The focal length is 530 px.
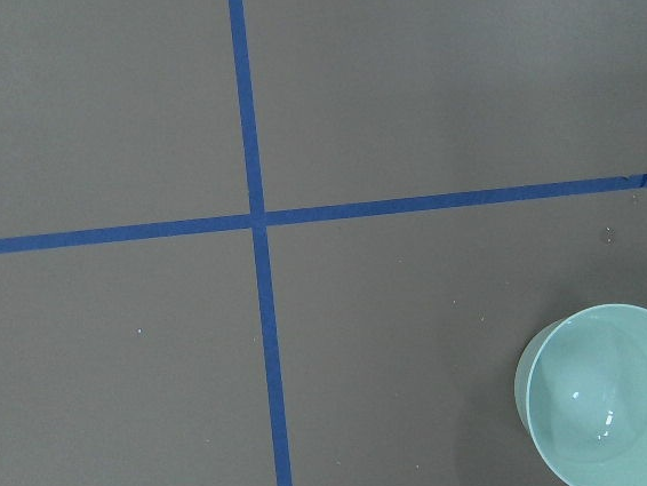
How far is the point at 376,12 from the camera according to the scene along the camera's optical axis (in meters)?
0.379

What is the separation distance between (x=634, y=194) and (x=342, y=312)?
21.8cm

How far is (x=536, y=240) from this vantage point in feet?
1.208

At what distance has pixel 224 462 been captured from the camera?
371mm

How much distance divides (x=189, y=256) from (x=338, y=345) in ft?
0.405

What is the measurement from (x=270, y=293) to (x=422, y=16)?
22.5cm

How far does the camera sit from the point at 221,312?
375 millimetres

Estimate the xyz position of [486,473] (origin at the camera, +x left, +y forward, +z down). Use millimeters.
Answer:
(-111, 363, 157)

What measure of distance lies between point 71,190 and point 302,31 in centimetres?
20.2

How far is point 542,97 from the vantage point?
372 millimetres

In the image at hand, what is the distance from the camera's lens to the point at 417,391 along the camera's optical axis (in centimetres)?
36.6

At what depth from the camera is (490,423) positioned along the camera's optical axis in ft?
1.193

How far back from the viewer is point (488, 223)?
37.0cm

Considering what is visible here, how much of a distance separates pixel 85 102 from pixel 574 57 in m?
0.351

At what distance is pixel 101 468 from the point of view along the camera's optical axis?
375 mm

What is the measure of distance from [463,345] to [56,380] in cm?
28.8

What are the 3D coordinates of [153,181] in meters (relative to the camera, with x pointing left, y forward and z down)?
(0.122, 0.381, -0.044)

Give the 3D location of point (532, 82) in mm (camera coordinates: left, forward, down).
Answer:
(-147, 373, -113)
